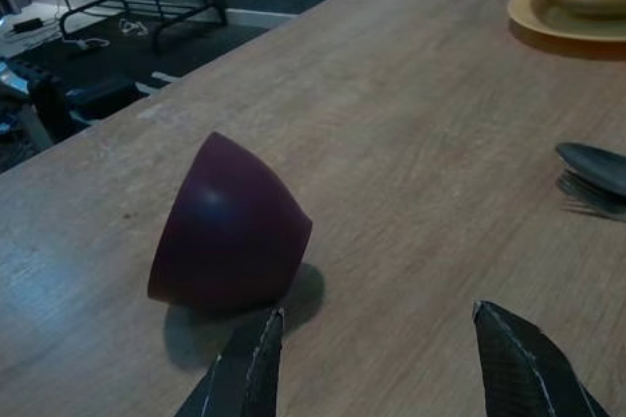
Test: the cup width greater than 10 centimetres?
No
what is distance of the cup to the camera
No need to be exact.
23 centimetres
